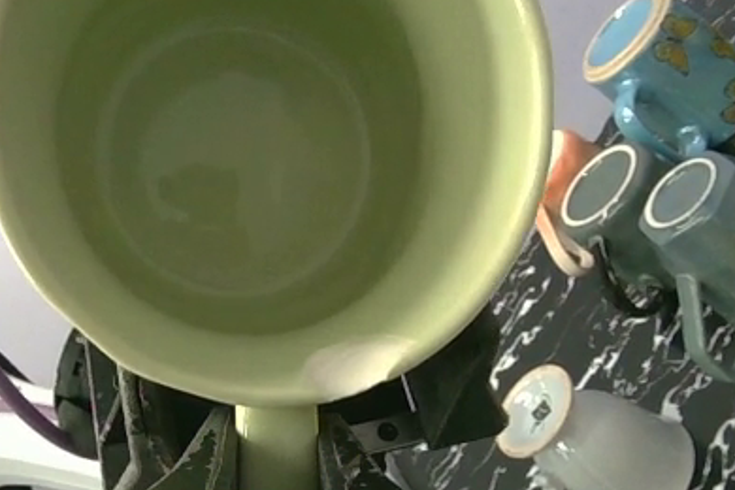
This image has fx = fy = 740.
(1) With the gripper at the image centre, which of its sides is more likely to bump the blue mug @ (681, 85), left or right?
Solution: right
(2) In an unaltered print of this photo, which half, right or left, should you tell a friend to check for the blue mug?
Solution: right
